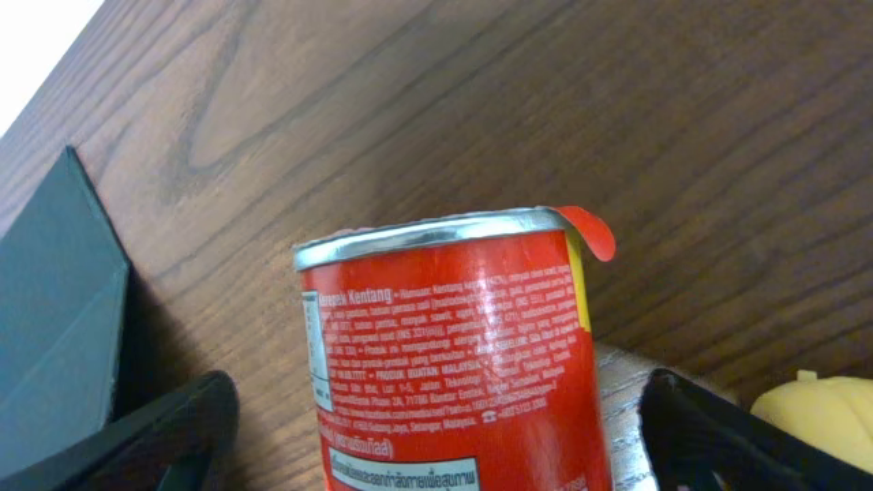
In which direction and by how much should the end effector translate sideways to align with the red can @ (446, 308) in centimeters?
right 0.3 centimetres

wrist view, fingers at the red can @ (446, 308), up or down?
up

